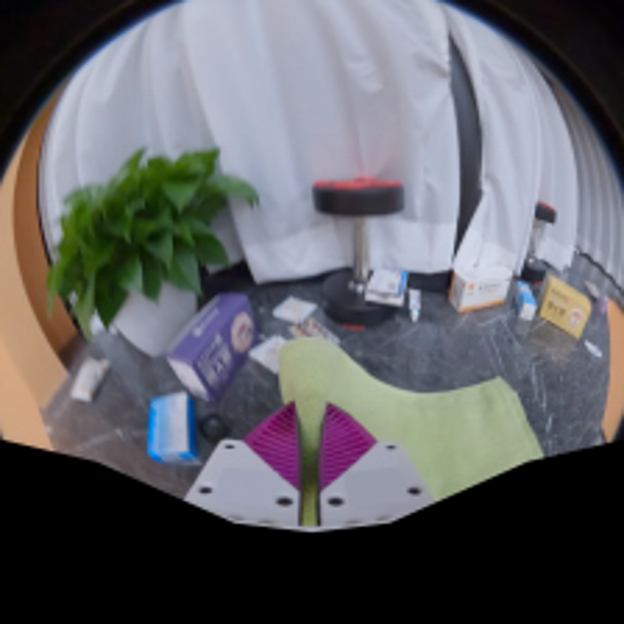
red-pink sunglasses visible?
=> No
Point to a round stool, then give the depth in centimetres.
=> x=357, y=201, 33.4 centimeters
